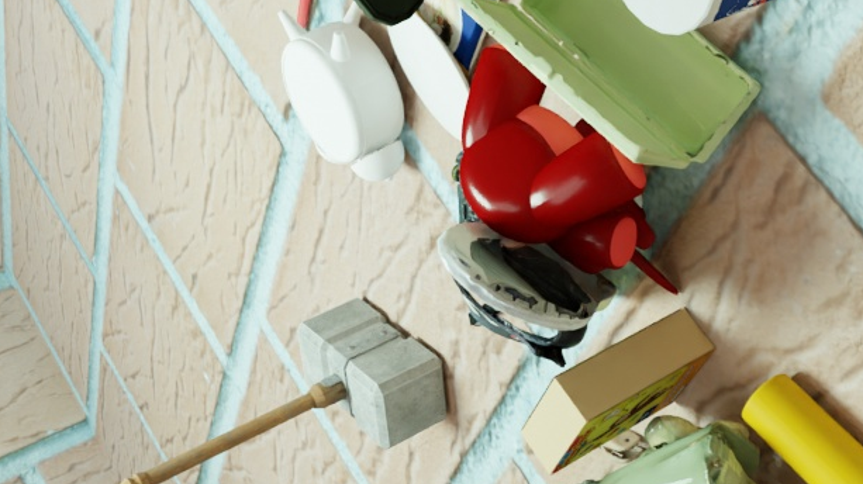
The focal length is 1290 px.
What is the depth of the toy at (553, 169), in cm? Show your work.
Opposite edges: (465, 109), (679, 291)
Real size ≈ 19.9 cm
Size in the image = √((679 - 465)² + (291 - 109)²) = 281 px
Depth = focal length · real size / size in the image = 1290 · 19.9 / 281 = 91.4 cm
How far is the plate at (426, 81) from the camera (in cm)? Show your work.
Opposite edges: (391, 26), (459, 139)
Real size ≈ 11.2 cm
Size in the image = √((459 - 391)² + (139 - 26)²) = 132 px
Depth = focal length · real size / size in the image = 1290 · 11.2 / 132 = 109.5 cm
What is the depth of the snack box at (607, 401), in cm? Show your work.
Opposite edges: (525, 444), (709, 338)
Real size ≈ 15.7 cm
Size in the image = √((709 - 525)² + (444 - 338)²) = 212 px
Depth = focal length · real size / size in the image = 1290 · 15.7 / 212 = 95.5 cm
